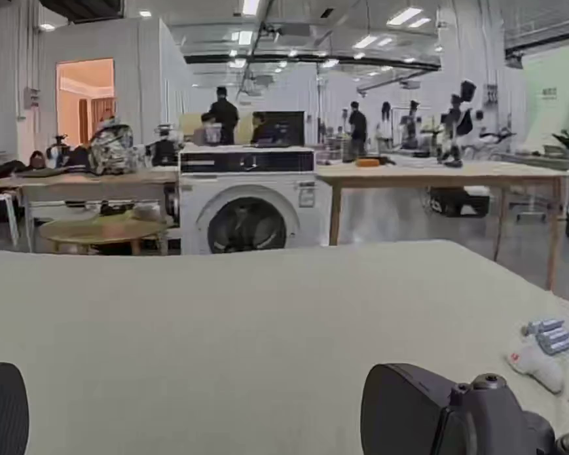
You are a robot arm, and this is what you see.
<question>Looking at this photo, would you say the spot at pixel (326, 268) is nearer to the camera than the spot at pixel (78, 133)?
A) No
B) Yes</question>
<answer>B</answer>
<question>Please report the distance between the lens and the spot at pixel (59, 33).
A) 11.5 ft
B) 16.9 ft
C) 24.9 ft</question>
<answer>B</answer>
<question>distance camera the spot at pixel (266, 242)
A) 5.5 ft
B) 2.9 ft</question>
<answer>A</answer>
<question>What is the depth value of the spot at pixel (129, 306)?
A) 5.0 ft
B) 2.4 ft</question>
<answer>B</answer>
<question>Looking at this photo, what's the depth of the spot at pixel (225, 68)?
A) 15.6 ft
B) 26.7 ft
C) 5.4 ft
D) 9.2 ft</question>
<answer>B</answer>
